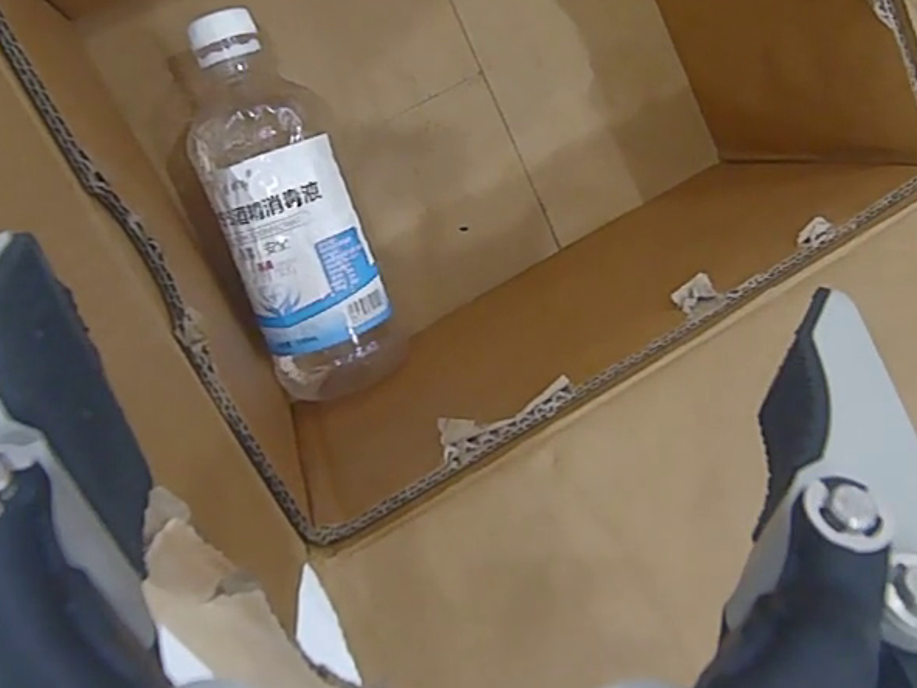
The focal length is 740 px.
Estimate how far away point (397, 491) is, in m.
0.261
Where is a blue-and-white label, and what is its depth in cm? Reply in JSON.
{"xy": [284, 210], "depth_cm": 32.6}
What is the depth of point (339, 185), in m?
0.338
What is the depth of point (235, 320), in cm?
33.8
